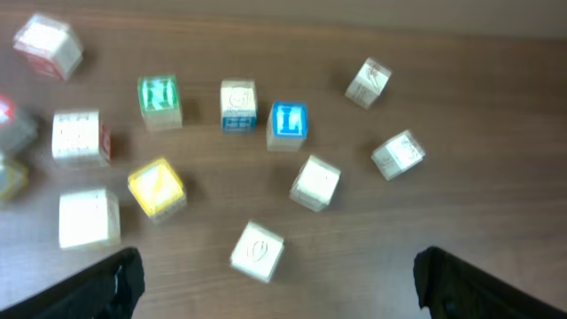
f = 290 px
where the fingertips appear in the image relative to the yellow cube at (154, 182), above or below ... below
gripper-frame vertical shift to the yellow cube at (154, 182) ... down 3.5 cm
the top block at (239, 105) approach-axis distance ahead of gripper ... 17.7 cm
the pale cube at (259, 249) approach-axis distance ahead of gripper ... 8.9 cm
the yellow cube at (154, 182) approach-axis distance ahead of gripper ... 11.1 cm
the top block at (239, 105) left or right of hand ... left
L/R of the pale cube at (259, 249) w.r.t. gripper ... left
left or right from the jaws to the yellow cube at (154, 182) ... left
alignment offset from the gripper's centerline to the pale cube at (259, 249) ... left 1.7 cm, down 7.9 cm
